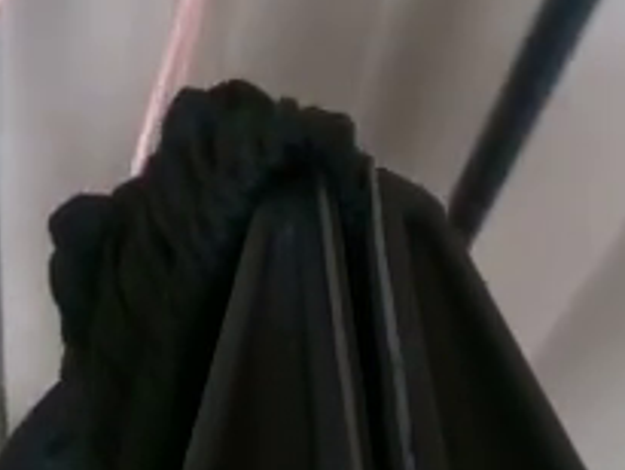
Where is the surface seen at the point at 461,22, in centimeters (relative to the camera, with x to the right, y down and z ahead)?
(9.5, -13.4, 63.3)

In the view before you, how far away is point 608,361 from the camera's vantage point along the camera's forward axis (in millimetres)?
816

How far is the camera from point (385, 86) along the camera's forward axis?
70.1cm

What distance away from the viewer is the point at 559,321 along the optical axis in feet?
2.766

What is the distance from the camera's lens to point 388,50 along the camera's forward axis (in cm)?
67.5

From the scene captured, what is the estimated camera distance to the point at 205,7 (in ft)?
2.125

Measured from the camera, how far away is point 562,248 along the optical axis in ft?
2.485

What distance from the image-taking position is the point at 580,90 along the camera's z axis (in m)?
0.601

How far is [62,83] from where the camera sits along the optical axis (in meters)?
0.757

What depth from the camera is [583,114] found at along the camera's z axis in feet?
2.049
